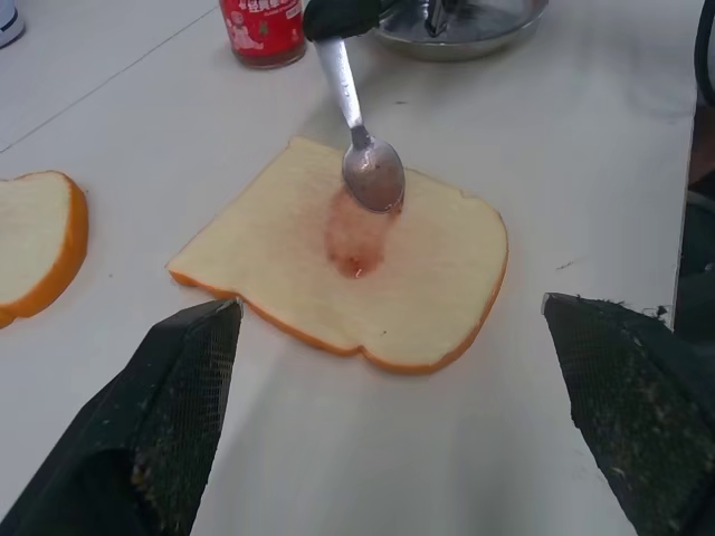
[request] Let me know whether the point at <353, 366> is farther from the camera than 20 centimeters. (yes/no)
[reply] no
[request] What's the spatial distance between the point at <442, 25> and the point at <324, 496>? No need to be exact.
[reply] around 33 centimeters
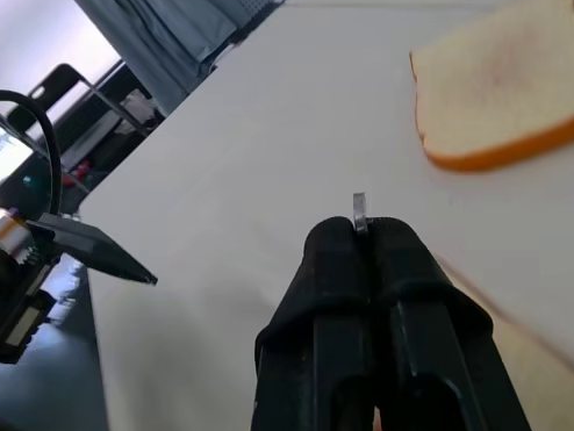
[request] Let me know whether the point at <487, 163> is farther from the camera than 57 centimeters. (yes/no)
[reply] no
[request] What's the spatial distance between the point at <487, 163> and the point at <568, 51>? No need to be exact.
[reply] around 8 centimeters
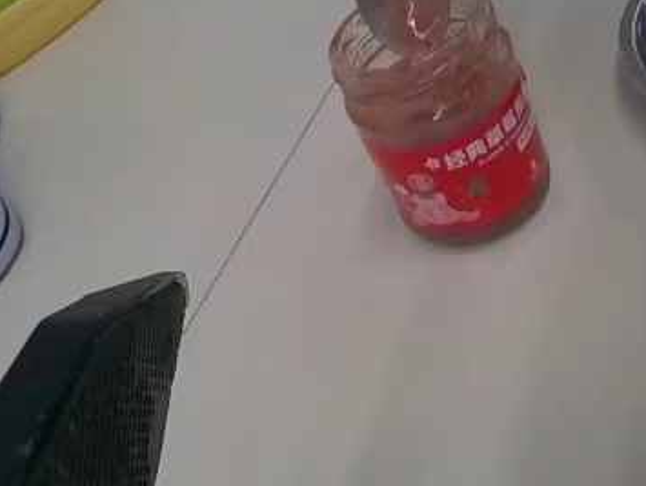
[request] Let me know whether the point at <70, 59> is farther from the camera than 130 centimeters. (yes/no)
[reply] no
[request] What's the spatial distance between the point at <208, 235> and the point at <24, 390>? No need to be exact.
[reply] around 27 centimeters
